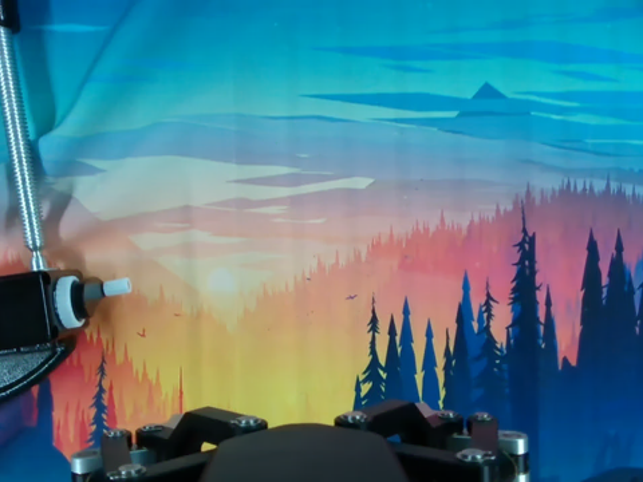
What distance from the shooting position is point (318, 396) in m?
0.43

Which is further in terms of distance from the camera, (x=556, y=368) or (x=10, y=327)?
(x=556, y=368)

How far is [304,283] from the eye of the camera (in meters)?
0.43

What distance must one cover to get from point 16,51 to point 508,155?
351 mm

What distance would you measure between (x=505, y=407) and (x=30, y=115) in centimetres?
39.4

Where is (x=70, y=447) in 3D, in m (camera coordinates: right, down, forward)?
(-0.180, 0.148, 0.428)

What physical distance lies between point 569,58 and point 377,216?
17.5cm

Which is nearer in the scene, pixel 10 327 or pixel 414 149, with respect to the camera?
pixel 10 327

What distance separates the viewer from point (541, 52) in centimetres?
43.4

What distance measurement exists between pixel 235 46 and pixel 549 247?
0.26 meters

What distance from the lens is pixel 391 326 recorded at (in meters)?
0.43

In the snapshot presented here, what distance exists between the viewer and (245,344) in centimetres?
43.2

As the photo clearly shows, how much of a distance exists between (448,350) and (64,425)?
0.28m

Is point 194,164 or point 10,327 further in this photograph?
point 194,164

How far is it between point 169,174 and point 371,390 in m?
0.21

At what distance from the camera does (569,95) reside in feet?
1.43

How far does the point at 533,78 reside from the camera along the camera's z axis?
1.422ft

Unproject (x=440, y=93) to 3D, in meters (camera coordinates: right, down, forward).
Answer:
(0.083, -0.104, 0.431)

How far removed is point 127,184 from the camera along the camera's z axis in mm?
422

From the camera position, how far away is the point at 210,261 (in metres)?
0.43

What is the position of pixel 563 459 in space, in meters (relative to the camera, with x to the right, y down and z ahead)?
(0.173, 0.157, 0.439)
